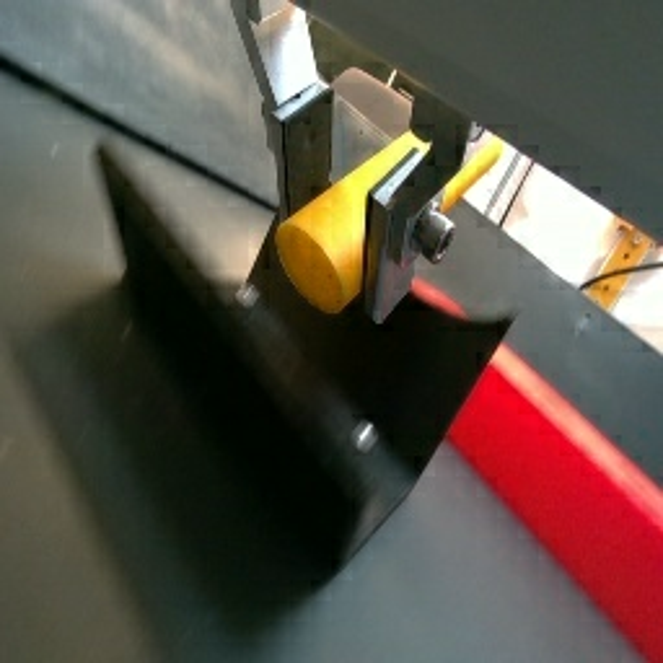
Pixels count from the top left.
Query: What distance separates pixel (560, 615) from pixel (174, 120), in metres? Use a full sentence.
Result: distance from pixel (560, 615) to pixel (174, 120) is roughly 0.37 metres
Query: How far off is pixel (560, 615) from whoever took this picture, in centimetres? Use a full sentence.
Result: In this image, the depth of pixel (560, 615) is roughly 19 centimetres.
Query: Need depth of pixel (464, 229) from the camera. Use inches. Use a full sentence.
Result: The z-distance from the camera to pixel (464, 229) is 24 inches.
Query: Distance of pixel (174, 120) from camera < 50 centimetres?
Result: Yes
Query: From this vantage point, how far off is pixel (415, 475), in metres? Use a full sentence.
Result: The z-distance from the camera to pixel (415, 475) is 0.18 metres.
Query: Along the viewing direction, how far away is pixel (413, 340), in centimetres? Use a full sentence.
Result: The distance from the camera to pixel (413, 340) is 18 centimetres.
